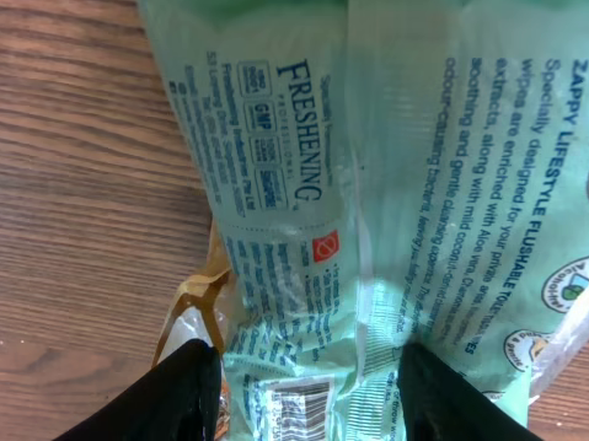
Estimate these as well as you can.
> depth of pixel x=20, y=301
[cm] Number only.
16.9
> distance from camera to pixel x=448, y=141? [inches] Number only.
2.6
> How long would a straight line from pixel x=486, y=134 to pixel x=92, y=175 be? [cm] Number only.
11.8
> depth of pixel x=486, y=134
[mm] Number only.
64
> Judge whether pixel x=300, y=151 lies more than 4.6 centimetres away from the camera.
Yes.
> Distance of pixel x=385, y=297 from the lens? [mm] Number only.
84
